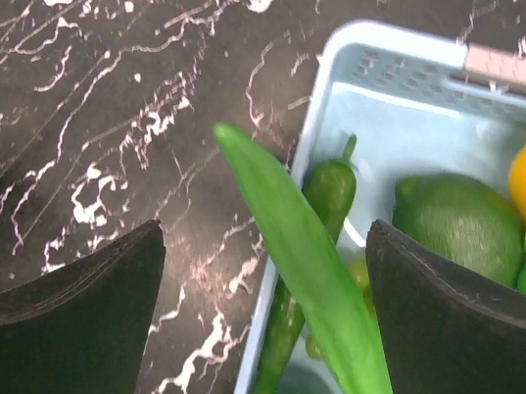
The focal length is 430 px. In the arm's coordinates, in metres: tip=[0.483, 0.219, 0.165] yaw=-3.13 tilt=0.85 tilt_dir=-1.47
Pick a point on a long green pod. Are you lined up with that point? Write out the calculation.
Long green pod: at (298, 244)
Where the gripper would land if lowered vertically: (271, 216)
Offset right in the picture: about 0.011 m
Offset up in the picture: about -0.013 m
Picture right, in the arm's axes = (cos(yaw), sin(yaw)) = (cos(-3.13), sin(-3.13)) = (-1.000, -0.012)
Picture up, in the arm's axes = (-sin(yaw), cos(yaw)) = (0.012, -1.000)
Move = offset right * picture right + offset up * picture up = 0.011 * (-1.000, -0.012) + (-0.013) * (0.012, -1.000) = (-0.011, 0.013) m
New position = tip + move = (0.483, 0.219) + (-0.011, 0.013) = (0.472, 0.232) m
Length of the move = sqrt((-0.011)^2 + 0.013^2) = 0.017 m
Lined up (within 0.02 m)? 0.017 < 0.02, so yes
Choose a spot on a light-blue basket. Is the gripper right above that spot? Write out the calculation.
Light-blue basket: at (443, 102)
Where the gripper would land if lowered vertically: (271, 216)
Offset right in the picture: about 0.100 m
Offset up in the picture: about 0.060 m
Picture right, in the arm's axes = (cos(yaw), sin(yaw)) = (cos(-3.13), sin(-3.13)) = (-1.000, -0.012)
Picture up, in the arm's axes = (-sin(yaw), cos(yaw)) = (0.012, -1.000)
Move = offset right * picture right + offset up * picture up = 0.100 * (-1.000, -0.012) + 0.060 * (0.012, -1.000) = (-0.099, -0.061) m
New position = tip + move = (0.483, 0.219) + (-0.099, -0.061) = (0.384, 0.158) m
Length of the move = sqrt((-0.099)^2 + (-0.061)^2) = 0.116 m
Lined up (within 0.02 m)? 0.116 >= 0.02, so no
